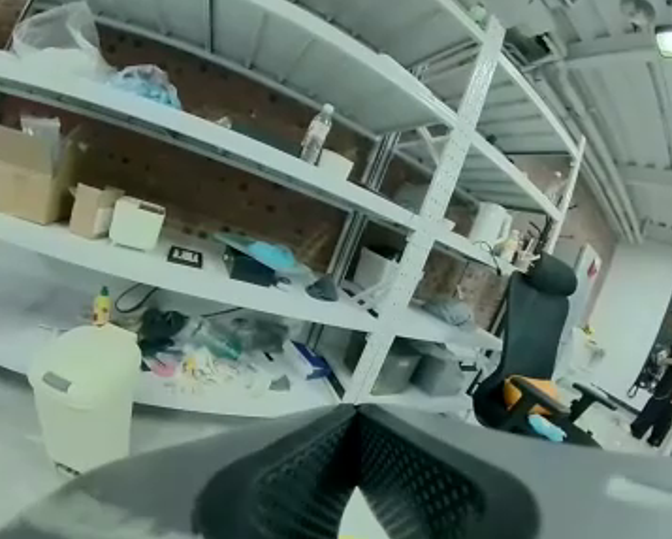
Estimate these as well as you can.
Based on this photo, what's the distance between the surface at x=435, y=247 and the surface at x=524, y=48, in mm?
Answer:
1582 mm
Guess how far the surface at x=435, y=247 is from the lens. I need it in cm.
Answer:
182.4 cm
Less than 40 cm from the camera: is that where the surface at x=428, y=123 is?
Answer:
no
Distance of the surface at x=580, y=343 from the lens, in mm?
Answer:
2033 mm
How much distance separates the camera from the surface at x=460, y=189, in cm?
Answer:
170.2 cm
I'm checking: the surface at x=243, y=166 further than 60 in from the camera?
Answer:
no
